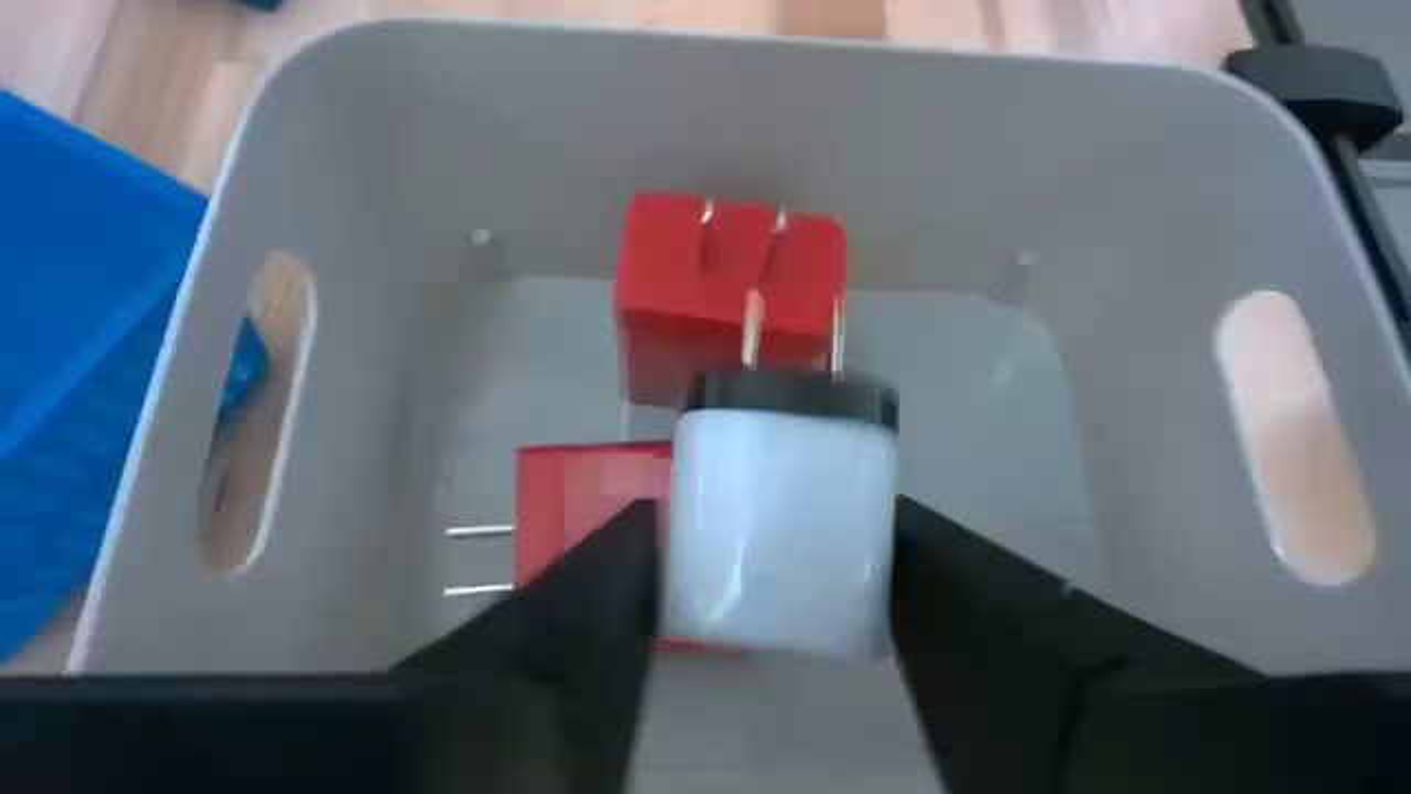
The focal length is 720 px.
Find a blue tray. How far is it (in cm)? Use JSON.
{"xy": [100, 219], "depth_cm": 16.4}
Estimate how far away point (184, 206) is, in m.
0.145
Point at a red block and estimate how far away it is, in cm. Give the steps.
Pixel: (693, 263)
Endpoints: (615, 293), (831, 320)
Span in the image = sqrt((831 - 615)**2 + (320 - 293)**2) = 218 px
True span ~ 4.3 cm
Distance from the camera = focal length * true span / span in the image = 720 * 4.3 / 218 = 14.2 cm
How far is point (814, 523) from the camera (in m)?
0.086
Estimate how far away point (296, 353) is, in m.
0.188
